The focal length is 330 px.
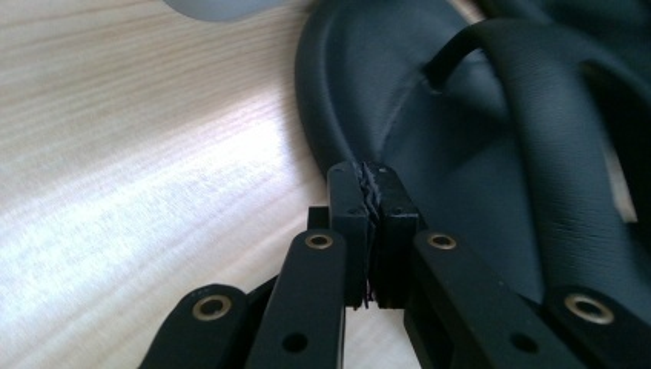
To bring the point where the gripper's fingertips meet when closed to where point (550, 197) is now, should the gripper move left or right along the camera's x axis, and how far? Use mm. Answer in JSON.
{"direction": "right", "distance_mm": 59}

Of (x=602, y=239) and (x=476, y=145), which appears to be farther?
(x=476, y=145)

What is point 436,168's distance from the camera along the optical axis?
13.2 centimetres

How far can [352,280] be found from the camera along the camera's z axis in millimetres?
81

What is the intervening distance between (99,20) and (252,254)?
10.4cm

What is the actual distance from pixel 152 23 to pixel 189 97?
34mm

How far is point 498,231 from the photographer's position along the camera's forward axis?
12.7 centimetres

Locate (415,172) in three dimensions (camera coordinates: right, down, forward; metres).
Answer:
(0.034, -0.004, 0.128)

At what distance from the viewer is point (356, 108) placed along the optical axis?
0.421ft

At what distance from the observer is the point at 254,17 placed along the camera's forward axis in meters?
0.146

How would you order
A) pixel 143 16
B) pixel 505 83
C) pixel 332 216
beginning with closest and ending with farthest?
1. pixel 332 216
2. pixel 505 83
3. pixel 143 16

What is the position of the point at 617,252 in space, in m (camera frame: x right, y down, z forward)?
(0.086, 0.020, 0.098)

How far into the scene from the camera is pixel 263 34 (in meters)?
0.145

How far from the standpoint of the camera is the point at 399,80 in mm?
146

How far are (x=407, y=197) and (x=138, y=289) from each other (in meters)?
0.087

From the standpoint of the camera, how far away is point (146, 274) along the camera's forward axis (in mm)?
106

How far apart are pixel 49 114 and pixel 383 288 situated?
120 mm

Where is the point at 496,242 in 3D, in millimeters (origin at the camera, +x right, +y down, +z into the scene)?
(64, 22, 125)

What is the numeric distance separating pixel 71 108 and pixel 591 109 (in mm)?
171

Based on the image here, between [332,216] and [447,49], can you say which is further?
[447,49]

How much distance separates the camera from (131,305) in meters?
0.103

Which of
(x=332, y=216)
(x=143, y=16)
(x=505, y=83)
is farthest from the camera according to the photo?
(x=143, y=16)

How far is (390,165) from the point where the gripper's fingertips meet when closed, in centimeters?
2.3

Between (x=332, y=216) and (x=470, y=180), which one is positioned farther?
(x=470, y=180)

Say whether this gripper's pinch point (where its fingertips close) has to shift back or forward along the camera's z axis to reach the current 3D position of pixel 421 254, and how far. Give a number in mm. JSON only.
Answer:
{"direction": "back", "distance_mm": 43}

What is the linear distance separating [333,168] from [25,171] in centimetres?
9.6

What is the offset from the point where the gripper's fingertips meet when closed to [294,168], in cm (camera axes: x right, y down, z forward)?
(-2.2, -1.4, 1.9)
